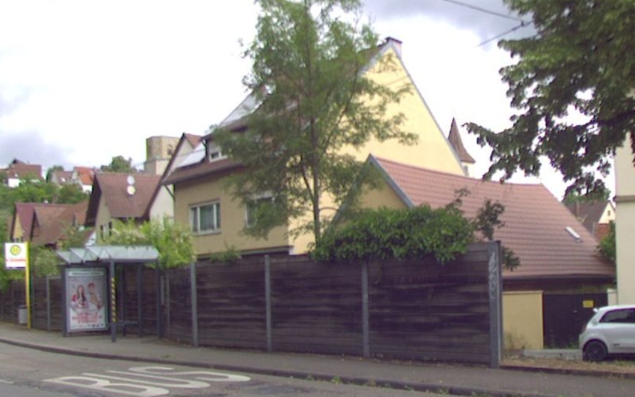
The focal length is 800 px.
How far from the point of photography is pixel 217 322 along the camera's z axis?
1888cm

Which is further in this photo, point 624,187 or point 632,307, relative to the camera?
point 624,187

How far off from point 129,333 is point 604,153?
17.1 m

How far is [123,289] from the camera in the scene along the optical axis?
85.8 feet

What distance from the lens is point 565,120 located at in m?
15.5

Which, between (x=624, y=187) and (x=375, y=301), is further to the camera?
(x=624, y=187)

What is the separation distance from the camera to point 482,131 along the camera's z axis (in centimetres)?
1515

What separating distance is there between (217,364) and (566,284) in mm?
19407

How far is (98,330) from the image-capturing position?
1052 inches

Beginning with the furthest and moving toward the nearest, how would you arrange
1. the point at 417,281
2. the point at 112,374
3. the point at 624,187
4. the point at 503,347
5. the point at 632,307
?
the point at 624,187 → the point at 632,307 → the point at 112,374 → the point at 417,281 → the point at 503,347

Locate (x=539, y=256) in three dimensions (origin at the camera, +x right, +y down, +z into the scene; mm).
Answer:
(8777, 2228, 31244)

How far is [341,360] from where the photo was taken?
49.5 ft

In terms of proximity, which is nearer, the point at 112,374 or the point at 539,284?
the point at 112,374

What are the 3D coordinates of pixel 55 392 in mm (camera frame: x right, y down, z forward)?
(-4474, 3225, 13635)

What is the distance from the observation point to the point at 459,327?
1351 centimetres

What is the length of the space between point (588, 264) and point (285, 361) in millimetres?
22079

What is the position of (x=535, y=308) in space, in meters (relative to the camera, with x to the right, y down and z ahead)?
(7.08, 3.46, 25.46)

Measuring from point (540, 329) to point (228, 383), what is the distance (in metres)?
14.8

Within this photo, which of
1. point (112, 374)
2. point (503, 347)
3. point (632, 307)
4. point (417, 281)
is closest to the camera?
point (503, 347)

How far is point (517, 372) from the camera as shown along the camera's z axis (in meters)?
12.4

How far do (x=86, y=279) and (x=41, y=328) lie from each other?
18.8ft

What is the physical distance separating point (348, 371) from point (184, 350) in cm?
678

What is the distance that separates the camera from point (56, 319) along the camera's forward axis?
1160 inches
